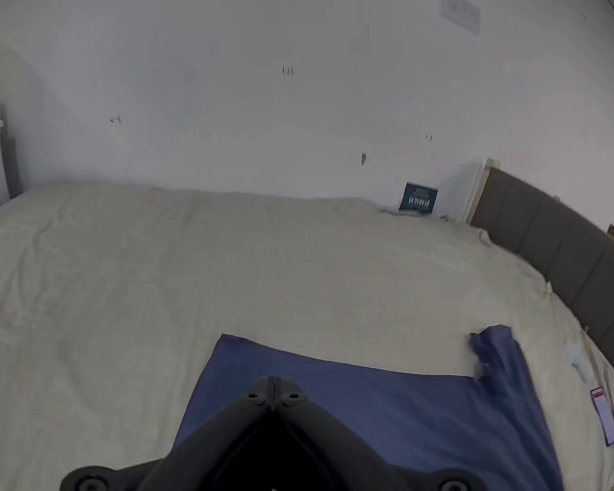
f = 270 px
true distance point 242,442 to point 127,407 (cm): 27.4
true distance point 65,212 to point 175,367 (cm): 67.8
true distance point 304,420 to point 170,238 (cm): 57.8
distance from camera to point 65,212 (cm): 56.7
camera proximity point 304,420 vs point 175,367: point 304,420
point 199,440 camera distance (cm): 5.8
